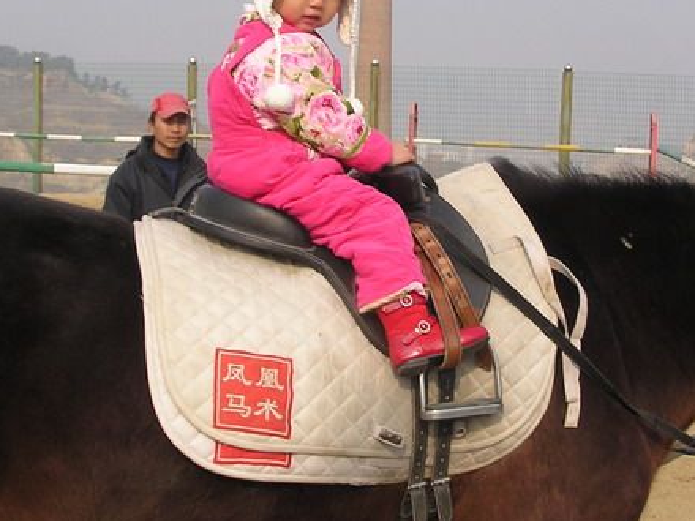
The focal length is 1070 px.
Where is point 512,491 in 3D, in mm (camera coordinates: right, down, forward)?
(359, 502, 2322)

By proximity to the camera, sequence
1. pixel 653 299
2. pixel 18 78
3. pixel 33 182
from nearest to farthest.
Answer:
pixel 653 299
pixel 33 182
pixel 18 78

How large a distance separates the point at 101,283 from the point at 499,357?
2.83ft

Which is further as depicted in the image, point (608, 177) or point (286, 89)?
point (608, 177)

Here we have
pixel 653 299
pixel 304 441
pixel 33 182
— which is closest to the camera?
pixel 304 441

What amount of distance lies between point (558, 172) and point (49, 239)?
4.37ft

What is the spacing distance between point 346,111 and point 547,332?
2.16 feet

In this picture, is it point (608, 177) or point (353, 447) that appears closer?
point (353, 447)

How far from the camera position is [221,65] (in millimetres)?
2413

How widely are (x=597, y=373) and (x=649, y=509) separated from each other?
302 cm

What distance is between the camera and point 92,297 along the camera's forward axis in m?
2.16

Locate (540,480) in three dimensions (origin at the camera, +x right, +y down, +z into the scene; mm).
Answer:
(422, 480, 2330)

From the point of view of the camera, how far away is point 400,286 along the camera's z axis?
2.19 meters

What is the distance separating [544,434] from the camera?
2348 mm

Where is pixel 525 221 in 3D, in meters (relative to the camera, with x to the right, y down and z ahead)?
(0.43, -0.09, 2.57)

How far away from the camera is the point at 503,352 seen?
234 cm

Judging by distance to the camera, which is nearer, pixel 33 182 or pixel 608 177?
pixel 608 177

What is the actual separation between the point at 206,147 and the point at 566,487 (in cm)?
1292

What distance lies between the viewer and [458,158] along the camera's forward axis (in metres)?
14.7

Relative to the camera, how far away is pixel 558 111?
14.3 meters

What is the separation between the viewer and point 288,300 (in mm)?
2251

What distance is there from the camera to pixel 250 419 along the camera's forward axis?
2129mm

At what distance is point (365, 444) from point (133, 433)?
0.47 metres
